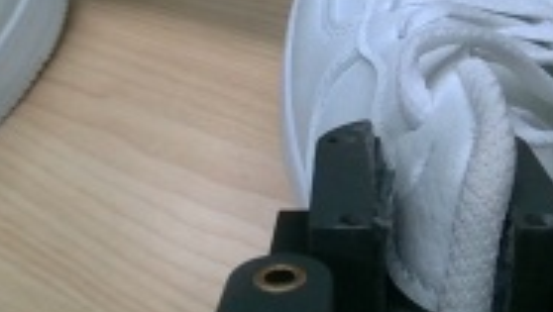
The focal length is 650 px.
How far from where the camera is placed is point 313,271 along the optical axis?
2.87 inches

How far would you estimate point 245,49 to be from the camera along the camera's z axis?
31.2 cm

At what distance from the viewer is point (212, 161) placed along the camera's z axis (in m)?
0.282

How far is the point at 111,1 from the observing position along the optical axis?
354 mm

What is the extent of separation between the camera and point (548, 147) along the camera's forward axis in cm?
12.7

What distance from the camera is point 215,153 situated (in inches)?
11.21

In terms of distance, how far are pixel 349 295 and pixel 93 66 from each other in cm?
27.6

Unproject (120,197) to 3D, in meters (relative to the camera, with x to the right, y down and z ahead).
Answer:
(-0.064, 0.017, 0.285)

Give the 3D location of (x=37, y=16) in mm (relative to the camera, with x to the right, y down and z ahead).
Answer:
(-113, -67, 325)

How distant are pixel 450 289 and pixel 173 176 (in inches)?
8.41

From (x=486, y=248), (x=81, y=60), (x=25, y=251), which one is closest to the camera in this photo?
(x=486, y=248)

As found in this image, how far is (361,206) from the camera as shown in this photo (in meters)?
0.082

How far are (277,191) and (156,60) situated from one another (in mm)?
101

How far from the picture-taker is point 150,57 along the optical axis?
32.5cm

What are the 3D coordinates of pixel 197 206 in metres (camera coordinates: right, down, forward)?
(-0.031, 0.021, 0.272)

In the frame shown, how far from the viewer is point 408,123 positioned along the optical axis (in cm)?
11.0

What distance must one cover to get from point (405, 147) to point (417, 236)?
0.78 inches

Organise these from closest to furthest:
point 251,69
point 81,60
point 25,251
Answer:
1. point 25,251
2. point 251,69
3. point 81,60

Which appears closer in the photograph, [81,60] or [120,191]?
[120,191]

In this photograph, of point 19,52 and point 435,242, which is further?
point 19,52

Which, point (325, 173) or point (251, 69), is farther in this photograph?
point (251, 69)

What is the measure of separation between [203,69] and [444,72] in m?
0.204

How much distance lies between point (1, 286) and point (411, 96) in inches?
8.71
